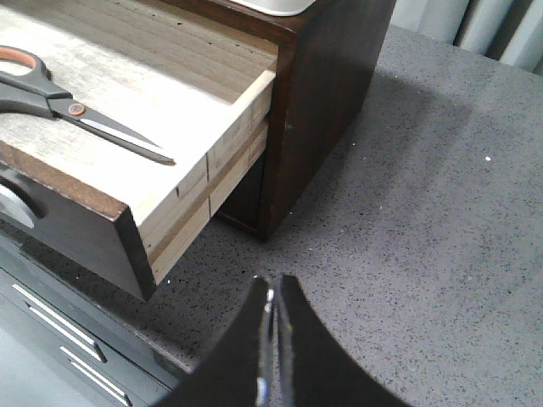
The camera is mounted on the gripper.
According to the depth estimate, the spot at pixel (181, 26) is 36.3 centimetres from the camera.
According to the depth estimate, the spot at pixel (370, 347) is 32.7 centimetres from the camera.
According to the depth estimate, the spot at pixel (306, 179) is 40.8 centimetres from the camera.
